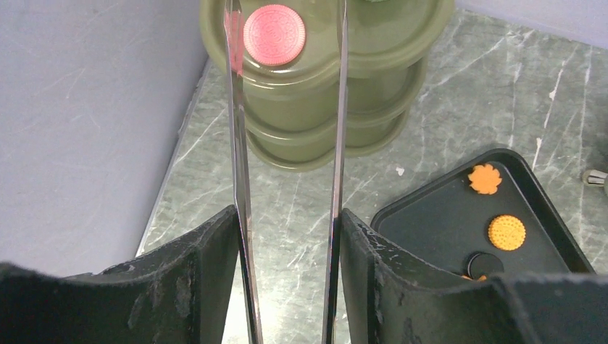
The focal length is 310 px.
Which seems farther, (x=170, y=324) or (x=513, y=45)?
(x=513, y=45)

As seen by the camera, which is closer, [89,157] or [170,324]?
[170,324]

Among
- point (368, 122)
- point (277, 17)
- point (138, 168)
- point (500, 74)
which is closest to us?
point (277, 17)

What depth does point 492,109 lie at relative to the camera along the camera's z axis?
0.460m

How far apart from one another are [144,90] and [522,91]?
529 millimetres

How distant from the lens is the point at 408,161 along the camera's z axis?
1.500ft

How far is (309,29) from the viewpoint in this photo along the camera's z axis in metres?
0.219

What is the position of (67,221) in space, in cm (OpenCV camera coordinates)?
(-25.7, 5.4, 33.4)

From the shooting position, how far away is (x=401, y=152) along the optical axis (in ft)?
1.506

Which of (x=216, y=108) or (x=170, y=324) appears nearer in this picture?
(x=170, y=324)

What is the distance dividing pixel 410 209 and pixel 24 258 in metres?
0.451

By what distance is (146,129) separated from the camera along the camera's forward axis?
418 millimetres

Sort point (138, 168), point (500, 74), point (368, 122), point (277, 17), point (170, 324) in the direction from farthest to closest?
point (500, 74)
point (138, 168)
point (368, 122)
point (277, 17)
point (170, 324)

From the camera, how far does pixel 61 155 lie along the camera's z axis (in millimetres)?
300

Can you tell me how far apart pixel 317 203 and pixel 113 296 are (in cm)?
41.2

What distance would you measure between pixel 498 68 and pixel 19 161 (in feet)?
1.933

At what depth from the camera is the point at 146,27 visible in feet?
1.167

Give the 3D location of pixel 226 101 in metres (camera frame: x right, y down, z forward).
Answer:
(-0.119, -0.107, 0.478)

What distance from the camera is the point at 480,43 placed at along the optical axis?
470mm

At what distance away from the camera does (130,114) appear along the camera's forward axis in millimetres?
378

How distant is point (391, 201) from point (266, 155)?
0.633 ft

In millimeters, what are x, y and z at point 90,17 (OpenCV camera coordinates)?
(-195, -141, 283)

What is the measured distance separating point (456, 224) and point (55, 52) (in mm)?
498
